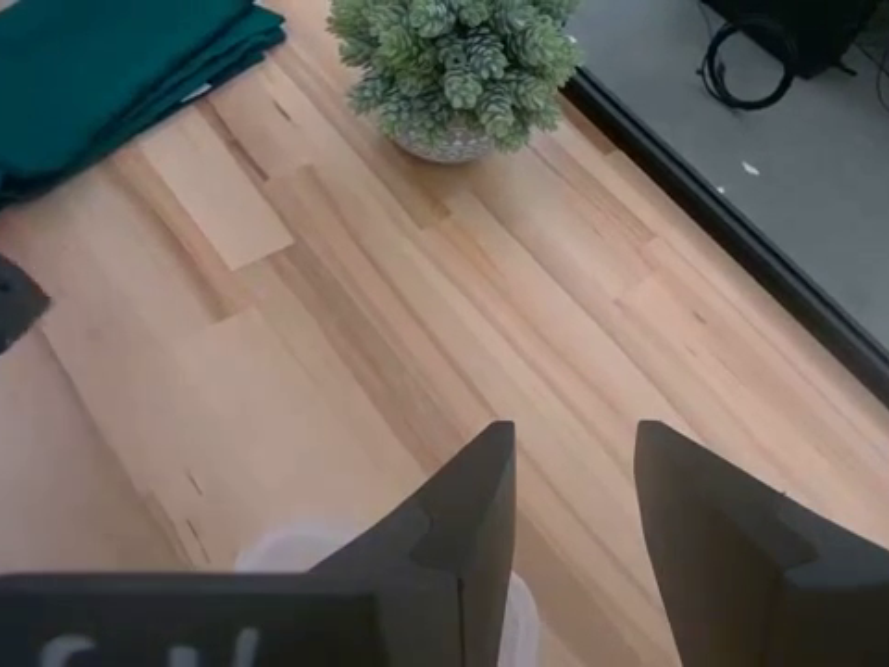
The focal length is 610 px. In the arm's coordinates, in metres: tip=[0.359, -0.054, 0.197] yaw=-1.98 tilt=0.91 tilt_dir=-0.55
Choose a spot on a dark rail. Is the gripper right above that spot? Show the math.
Dark rail: at (810, 317)
Going straight down, the gripper lands at: (471, 599)
Error right in the picture ≈ 0.232 m
Error up in the picture ≈ 0.191 m
Picture right, in the arm's axes = (cos(yaw), sin(yaw)) = (cos(-1.98), sin(-1.98)) = (-0.398, -0.917)
Picture up, in the arm's axes = (-sin(yaw), cos(yaw)) = (0.917, -0.398)
Move = error right × picture right + error up × picture up = 0.232 × (-0.398, -0.917) + 0.191 × (0.917, -0.398) = (0.083, -0.289) m
Goal = tip + move = (0.359, -0.054) + (0.083, -0.289) = (0.442, -0.343) m
Distance to move = √(0.083² + (-0.289)²) = 0.301 m
Lined up (within 0.02 m)? 0.301 ≥ 0.02, so no
